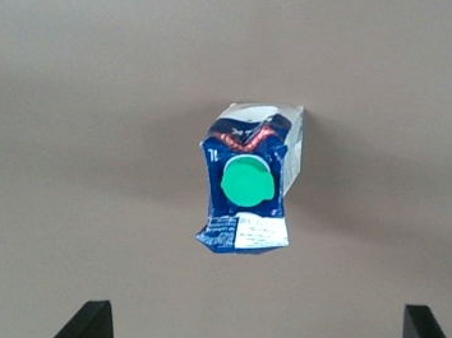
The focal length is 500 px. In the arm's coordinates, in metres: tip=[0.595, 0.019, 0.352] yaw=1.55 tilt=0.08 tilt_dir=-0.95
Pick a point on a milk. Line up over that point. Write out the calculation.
Milk: at (248, 180)
Where the gripper would land: (302, 144)
Error right in the image ≈ -0.027 m
Error up in the image ≈ 0.007 m (measured in the arm's xy plane; from this camera angle, the point appears below the landing spot)
Image right, in the arm's axes = (cos(yaw), sin(yaw)) = (cos(1.55), sin(1.55)) = (0.021, 1.000)
Image up, in the arm's axes = (-sin(yaw), cos(yaw)) = (-1.000, 0.021)
Move = error right · image right + error up · image up = -0.027 · (0.021, 1.000) + 0.007 · (-1.000, 0.021) = (-0.008, -0.027) m
Target = tip + move = (0.595, 0.019) + (-0.008, -0.027) = (0.587, -0.008) m
Length of the move = √((-0.008)² + (-0.027)²) = 0.028 m
Lined up to begin with (within 0.02 m)? 0.028 ≥ 0.02, so no
